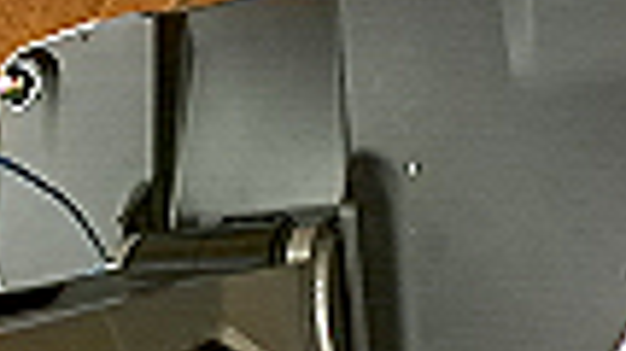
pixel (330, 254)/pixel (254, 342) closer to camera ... pixel (254, 342)
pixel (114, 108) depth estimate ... 21.1 in
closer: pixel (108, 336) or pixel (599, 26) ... pixel (108, 336)
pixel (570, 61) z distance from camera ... 15.3 in
